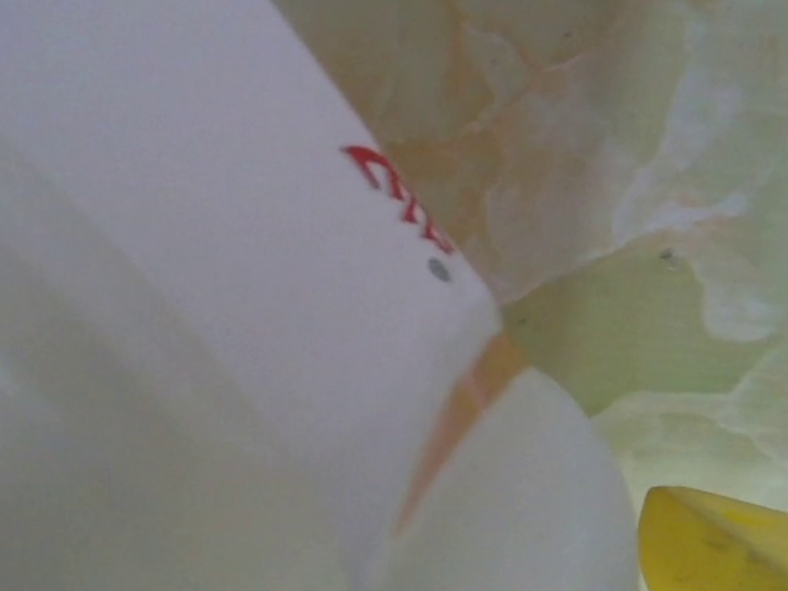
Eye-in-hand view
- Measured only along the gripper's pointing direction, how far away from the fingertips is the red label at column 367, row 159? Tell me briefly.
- Something like 2.1 cm.
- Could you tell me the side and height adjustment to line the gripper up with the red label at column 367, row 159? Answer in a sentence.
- Move 0.2 cm to the right and 5.1 cm up to align with the red label at column 367, row 159.
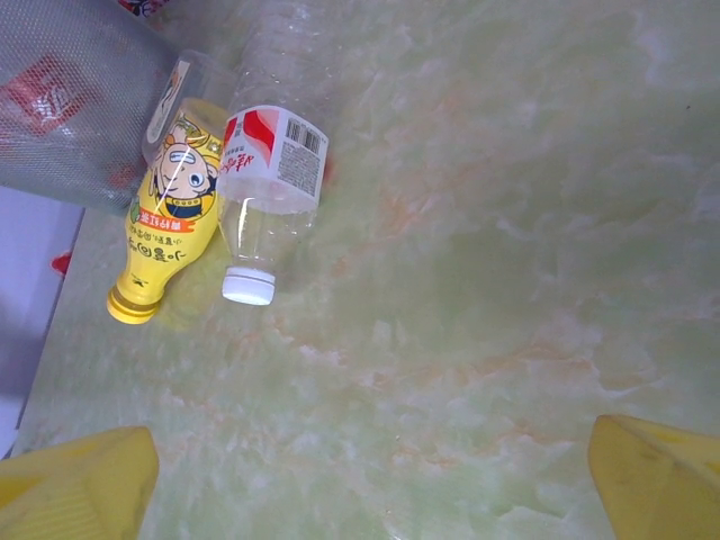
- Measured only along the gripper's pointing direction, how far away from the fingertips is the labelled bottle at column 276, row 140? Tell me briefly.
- Something like 20.9 cm.
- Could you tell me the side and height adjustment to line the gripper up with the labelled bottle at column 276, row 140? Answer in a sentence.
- Move 5.5 cm to the left and 3.2 cm up to align with the labelled bottle at column 276, row 140.
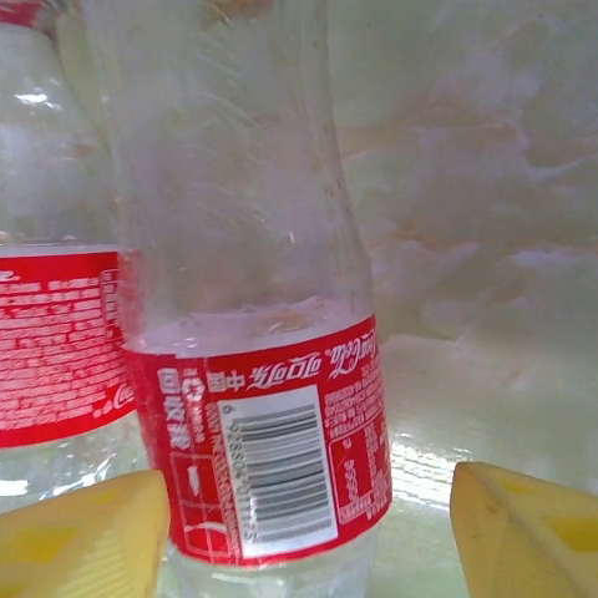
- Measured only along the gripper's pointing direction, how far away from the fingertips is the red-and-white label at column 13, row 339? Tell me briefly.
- Something like 2.8 cm.
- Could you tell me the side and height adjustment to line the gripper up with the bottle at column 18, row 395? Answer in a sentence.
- Move 6.8 cm to the left and 0.5 cm up to align with the bottle at column 18, row 395.
